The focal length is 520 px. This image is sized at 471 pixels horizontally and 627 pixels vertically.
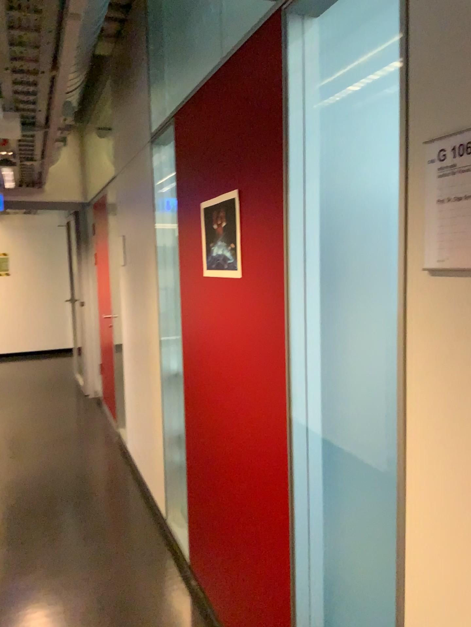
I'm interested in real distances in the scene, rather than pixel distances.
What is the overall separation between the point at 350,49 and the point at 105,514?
2.87 meters

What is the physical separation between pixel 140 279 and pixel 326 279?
84.0 inches

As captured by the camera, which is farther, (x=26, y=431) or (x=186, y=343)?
(x=26, y=431)

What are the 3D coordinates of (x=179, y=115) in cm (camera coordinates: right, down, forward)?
(-23, -78, 214)

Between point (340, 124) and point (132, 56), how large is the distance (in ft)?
8.65

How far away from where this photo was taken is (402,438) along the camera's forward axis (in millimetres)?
958

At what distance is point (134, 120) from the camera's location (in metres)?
3.35

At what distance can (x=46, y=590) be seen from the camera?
2.42 m

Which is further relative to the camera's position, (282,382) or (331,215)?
(282,382)

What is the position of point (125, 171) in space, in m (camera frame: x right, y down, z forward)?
(-0.71, -0.88, 3.40)

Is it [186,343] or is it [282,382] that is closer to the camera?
[282,382]

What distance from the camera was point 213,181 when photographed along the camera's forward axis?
182 centimetres

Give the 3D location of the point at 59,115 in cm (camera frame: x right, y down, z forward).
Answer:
(-101, -111, 302)

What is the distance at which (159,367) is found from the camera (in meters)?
2.83

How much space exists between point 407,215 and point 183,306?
143 cm

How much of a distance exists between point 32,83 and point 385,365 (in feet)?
6.38

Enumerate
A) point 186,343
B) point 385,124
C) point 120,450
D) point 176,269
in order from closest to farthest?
point 385,124 < point 186,343 < point 176,269 < point 120,450

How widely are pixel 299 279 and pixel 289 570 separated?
85 cm

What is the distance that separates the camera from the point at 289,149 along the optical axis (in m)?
1.38

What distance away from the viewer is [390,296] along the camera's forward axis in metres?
1.10

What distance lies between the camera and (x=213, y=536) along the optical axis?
2.12 metres

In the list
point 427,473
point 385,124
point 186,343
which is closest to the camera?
point 427,473

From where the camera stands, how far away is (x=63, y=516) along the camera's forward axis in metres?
3.12
